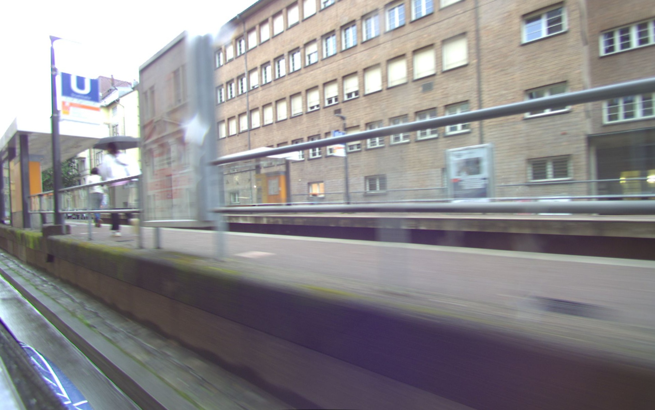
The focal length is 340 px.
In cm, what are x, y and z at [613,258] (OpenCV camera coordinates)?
(230, 42, 268)

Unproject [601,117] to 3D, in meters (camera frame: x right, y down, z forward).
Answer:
(14.44, -4.33, 17.57)

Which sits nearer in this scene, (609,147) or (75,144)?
(75,144)

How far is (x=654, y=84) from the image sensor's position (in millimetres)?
1219

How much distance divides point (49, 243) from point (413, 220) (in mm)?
8727

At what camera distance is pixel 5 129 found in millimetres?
9972

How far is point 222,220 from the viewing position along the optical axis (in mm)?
3050

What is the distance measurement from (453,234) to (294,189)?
8.87m

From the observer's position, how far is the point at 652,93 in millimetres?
1213

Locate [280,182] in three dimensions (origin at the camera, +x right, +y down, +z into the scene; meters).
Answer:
(-0.30, -0.15, 2.47)

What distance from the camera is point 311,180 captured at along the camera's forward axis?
7.51ft

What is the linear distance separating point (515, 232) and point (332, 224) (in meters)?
5.85

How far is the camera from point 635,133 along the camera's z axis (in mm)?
13487

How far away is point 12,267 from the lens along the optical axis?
27.8 ft

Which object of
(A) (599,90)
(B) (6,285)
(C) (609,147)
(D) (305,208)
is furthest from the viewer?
(C) (609,147)

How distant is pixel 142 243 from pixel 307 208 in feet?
13.3

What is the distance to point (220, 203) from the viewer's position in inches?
126

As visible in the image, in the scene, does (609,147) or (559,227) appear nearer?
(559,227)

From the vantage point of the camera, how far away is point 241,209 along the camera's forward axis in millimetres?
2809

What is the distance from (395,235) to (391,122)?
32.5 ft

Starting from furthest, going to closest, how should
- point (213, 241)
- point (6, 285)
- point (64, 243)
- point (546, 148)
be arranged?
point (546, 148), point (6, 285), point (64, 243), point (213, 241)

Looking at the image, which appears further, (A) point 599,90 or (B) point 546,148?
(B) point 546,148

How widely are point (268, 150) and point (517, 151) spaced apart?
16.8 meters
